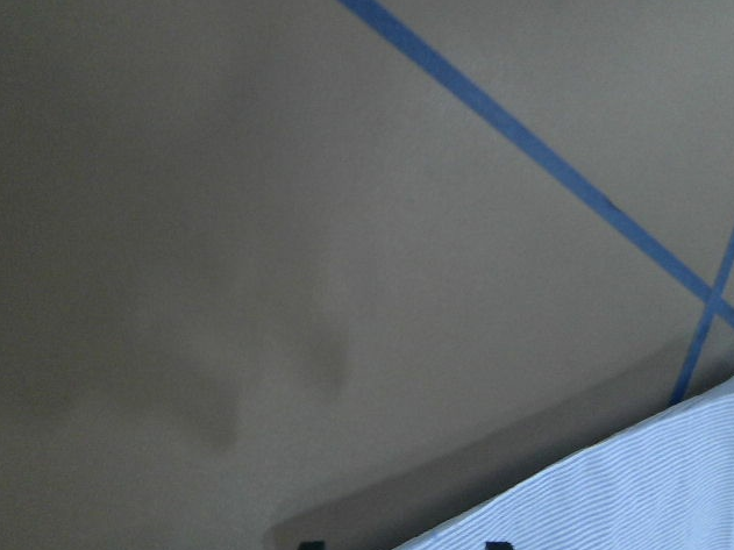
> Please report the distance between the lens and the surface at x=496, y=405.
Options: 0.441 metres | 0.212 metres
0.212 metres
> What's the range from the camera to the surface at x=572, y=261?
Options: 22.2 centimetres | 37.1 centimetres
22.2 centimetres
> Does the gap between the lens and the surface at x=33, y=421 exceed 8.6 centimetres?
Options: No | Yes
Yes
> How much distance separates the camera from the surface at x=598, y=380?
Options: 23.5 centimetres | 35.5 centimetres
23.5 centimetres
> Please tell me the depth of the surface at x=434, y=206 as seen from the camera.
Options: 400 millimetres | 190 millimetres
190 millimetres
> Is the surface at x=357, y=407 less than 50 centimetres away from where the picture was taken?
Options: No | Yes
Yes
